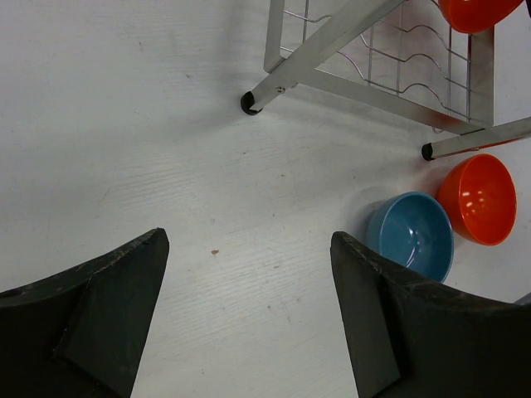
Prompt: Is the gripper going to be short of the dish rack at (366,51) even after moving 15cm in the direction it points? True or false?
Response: True

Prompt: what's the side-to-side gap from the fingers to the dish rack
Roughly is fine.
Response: Right: 13cm

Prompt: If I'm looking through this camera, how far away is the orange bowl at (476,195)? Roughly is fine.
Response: 43cm

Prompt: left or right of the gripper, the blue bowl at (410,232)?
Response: Right

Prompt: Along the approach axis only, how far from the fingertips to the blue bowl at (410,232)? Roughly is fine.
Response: 14cm

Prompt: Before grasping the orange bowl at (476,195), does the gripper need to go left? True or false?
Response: False

